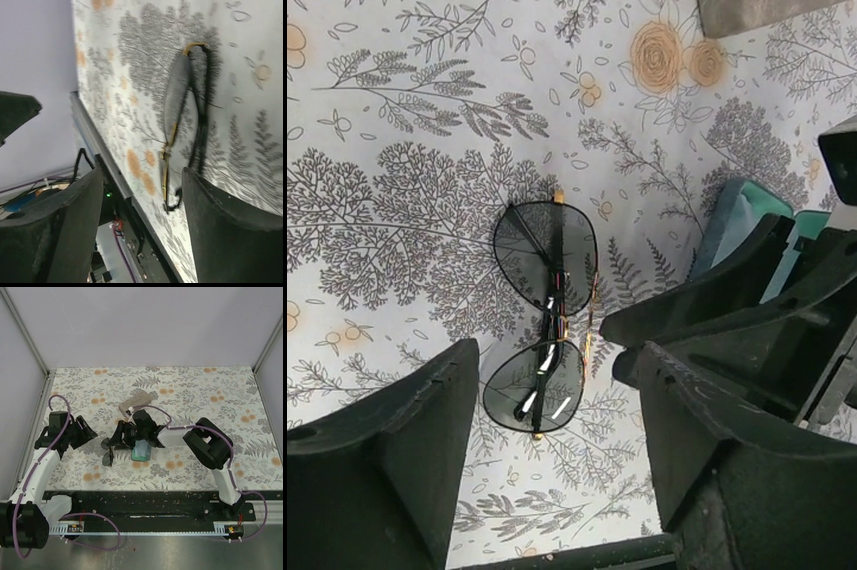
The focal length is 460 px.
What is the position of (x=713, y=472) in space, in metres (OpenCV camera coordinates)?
(0.023, 0.031, 0.076)

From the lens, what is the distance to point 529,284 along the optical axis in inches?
10.51

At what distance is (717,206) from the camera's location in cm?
32.4

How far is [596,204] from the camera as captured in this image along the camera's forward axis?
0.28m

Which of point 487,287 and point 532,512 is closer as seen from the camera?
point 487,287

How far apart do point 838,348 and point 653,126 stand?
168 millimetres

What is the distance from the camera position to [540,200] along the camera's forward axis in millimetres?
258

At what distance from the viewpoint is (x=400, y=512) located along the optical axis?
0.256ft

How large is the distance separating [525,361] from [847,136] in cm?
20.3

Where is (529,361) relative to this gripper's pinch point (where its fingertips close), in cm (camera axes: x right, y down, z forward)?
(-2.0, 2.5, 13.0)

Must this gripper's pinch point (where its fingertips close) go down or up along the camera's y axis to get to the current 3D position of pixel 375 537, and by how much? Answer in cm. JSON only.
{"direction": "down", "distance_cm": 1.7}

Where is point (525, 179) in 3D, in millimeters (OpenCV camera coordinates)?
(-25, -57, 251)

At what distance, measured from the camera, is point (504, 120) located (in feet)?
0.78

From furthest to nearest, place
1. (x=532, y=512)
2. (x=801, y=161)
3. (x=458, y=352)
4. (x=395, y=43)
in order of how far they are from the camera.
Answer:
(x=801, y=161)
(x=532, y=512)
(x=395, y=43)
(x=458, y=352)

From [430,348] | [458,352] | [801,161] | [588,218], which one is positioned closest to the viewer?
[458,352]

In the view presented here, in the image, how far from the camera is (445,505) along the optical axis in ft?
0.36

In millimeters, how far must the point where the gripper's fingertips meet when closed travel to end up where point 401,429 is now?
74

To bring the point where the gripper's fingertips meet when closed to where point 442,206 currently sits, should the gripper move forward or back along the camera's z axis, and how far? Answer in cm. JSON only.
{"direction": "forward", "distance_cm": 8.3}

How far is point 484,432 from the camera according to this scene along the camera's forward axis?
0.27m

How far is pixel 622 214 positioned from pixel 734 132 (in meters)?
0.11

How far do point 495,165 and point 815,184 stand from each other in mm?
278

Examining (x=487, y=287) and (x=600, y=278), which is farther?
(x=600, y=278)

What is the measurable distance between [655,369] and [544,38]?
0.635ft

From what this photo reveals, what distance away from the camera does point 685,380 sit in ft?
0.35

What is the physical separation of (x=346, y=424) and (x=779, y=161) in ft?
1.17

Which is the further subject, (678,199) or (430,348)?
(678,199)

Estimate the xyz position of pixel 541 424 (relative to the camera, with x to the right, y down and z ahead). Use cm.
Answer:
(-1.9, 8.9, 29.4)
